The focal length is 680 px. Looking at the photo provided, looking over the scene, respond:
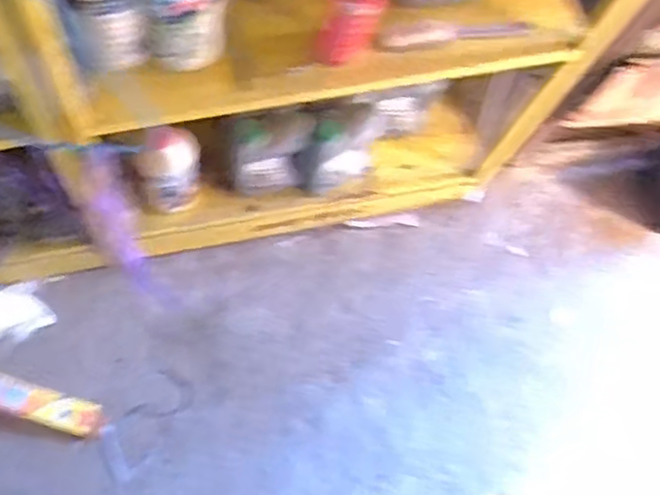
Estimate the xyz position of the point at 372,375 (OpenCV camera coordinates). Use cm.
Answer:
(7.9, 25.5, 140.8)

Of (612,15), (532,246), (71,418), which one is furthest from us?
(532,246)

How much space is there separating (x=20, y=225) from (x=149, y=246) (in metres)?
0.256

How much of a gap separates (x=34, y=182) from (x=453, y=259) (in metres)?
0.861

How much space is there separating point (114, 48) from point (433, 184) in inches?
30.12

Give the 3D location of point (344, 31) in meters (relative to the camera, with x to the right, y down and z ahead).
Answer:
(0.017, -0.287, 0.907)

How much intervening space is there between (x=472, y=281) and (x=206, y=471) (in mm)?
664

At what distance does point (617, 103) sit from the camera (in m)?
1.273

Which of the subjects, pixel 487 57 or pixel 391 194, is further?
pixel 391 194

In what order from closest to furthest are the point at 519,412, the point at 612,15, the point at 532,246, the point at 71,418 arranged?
the point at 612,15 < the point at 71,418 < the point at 519,412 < the point at 532,246

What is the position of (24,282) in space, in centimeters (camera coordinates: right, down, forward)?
(-62.9, 7.4, 133.5)

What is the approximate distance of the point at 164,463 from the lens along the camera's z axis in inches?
52.55

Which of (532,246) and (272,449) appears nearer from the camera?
(272,449)

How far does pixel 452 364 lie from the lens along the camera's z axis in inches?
54.72

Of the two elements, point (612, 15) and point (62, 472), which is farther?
point (62, 472)

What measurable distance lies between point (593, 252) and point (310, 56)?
2.861 feet

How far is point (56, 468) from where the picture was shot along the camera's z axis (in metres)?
1.288

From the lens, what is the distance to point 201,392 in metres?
1.364

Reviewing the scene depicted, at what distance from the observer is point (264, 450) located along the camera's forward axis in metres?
1.338

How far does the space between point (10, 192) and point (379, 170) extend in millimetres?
699

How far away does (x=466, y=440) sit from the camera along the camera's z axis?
4.433 ft

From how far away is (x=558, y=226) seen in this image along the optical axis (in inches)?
60.12

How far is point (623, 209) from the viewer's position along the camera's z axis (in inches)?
59.32
